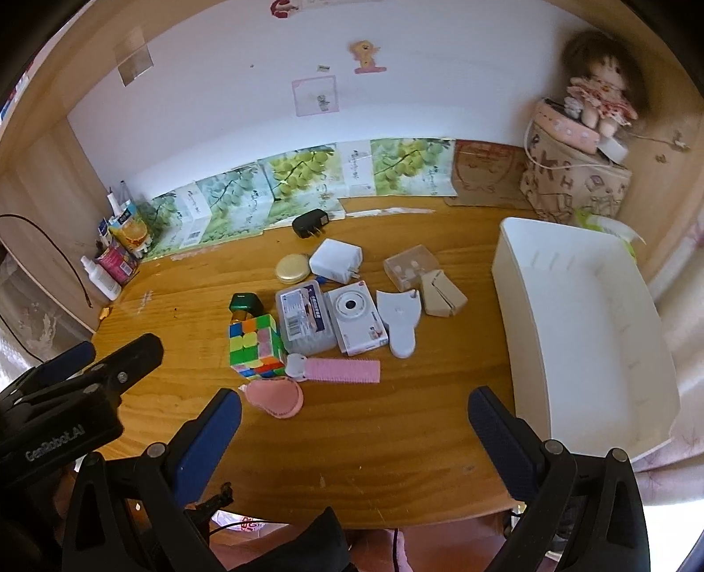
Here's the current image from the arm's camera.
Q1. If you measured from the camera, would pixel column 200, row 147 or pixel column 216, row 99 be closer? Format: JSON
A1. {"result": "pixel column 216, row 99"}

